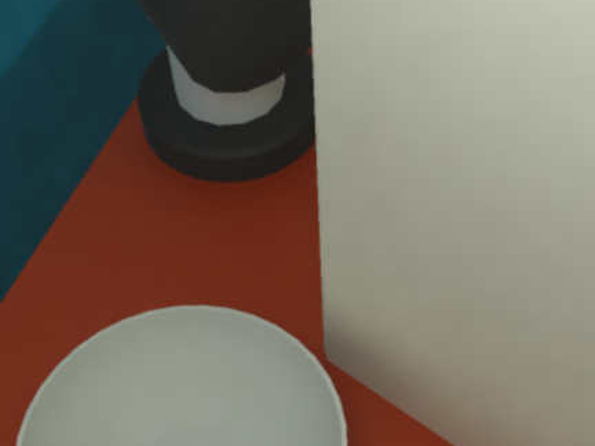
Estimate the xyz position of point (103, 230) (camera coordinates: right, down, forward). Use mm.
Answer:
(-141, 5, 805)

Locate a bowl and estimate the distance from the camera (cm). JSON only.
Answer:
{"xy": [182, 435], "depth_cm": 69.6}

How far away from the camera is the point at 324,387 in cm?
65.9

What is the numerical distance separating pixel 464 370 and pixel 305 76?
1.033 ft

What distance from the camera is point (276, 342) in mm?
684

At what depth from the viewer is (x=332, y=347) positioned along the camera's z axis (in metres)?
0.712

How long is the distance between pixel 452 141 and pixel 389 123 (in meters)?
0.036

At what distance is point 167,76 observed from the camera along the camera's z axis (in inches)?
33.48

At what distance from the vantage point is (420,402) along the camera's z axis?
0.680m

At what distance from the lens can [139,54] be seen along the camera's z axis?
128.1cm

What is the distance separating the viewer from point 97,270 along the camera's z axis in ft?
2.568

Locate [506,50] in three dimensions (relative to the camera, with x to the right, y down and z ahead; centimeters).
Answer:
(8.2, -6.8, 42.5)

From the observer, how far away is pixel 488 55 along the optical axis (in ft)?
1.422
